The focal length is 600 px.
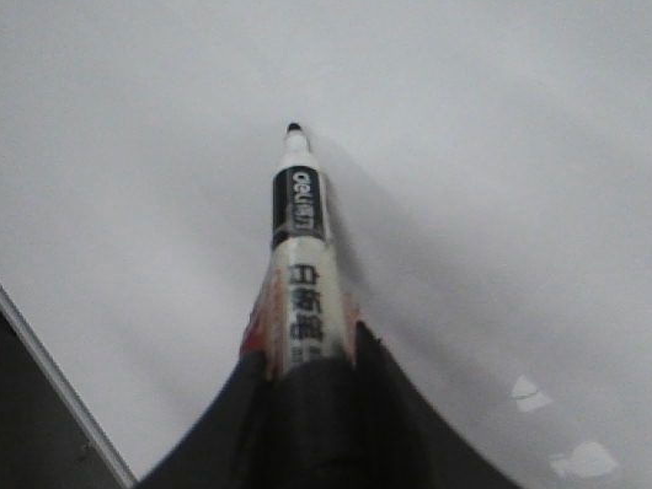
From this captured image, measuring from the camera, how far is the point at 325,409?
92mm

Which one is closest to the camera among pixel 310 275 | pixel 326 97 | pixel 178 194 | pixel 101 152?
pixel 310 275

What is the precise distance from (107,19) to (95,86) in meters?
0.029

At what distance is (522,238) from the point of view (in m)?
0.151

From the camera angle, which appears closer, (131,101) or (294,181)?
(294,181)

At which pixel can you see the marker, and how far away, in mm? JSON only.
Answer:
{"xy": [300, 269], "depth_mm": 130}

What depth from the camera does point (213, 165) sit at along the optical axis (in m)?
0.215

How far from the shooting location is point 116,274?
0.887 feet

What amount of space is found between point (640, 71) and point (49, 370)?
315 millimetres

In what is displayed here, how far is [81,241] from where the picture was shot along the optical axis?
280 millimetres

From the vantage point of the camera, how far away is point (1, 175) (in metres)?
0.309

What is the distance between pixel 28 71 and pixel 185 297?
131 mm

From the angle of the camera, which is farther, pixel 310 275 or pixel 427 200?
pixel 427 200

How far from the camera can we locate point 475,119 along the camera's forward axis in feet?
0.494

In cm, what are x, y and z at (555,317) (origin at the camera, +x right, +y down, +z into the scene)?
(5.6, 1.8, 15.1)

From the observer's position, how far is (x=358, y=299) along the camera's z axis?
19.2 cm

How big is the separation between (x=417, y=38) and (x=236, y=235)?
3.79 inches

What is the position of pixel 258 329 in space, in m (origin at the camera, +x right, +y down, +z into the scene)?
(-0.014, 0.018, 0.127)
